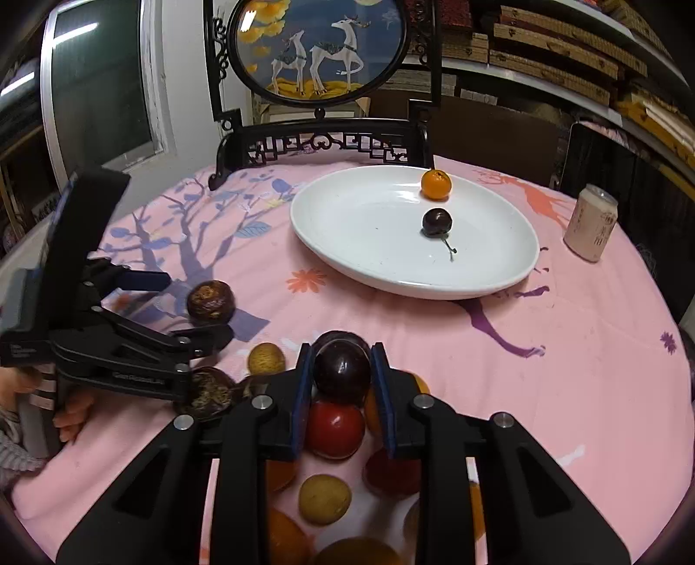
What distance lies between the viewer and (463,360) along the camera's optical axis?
15.7 cm

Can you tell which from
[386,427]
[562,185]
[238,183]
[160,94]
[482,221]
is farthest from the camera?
[160,94]

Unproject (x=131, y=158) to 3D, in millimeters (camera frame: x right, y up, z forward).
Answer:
(-1020, 600, 870)

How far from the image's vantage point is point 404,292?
170 mm

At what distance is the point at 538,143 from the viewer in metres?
0.70

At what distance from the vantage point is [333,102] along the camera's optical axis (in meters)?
0.37

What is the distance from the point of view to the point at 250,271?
0.23 metres

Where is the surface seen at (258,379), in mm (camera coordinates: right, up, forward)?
(-41, -46, 118)

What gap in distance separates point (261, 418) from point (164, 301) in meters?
0.19

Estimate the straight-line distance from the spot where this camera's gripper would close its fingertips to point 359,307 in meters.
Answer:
0.07

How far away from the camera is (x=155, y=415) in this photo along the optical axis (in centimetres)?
12.5

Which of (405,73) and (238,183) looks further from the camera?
(405,73)

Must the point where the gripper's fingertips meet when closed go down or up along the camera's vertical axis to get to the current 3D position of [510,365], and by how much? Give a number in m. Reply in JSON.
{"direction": "down", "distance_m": 0.019}

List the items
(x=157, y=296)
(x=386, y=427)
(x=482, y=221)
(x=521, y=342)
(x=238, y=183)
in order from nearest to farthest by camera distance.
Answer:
1. (x=386, y=427)
2. (x=521, y=342)
3. (x=157, y=296)
4. (x=482, y=221)
5. (x=238, y=183)

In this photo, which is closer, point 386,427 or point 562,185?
point 386,427

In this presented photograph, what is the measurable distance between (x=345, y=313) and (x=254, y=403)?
0.12 m

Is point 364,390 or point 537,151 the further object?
point 537,151

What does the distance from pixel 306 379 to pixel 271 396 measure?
0.01 meters

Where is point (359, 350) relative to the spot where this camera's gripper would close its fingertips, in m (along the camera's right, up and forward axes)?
(0.006, 0.006, -0.010)

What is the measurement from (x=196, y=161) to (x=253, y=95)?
50.1cm

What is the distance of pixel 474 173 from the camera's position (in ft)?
1.42

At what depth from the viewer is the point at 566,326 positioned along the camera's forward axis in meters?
0.17

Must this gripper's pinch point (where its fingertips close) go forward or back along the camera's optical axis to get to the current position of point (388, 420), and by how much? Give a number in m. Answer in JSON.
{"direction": "back", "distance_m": 0.058}

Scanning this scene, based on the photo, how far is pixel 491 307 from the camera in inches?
7.50

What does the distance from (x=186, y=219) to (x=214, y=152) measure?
112.7 cm

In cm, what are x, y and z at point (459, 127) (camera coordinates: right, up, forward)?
(46.3, 62.5, 86.4)

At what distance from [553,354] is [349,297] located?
0.17 metres
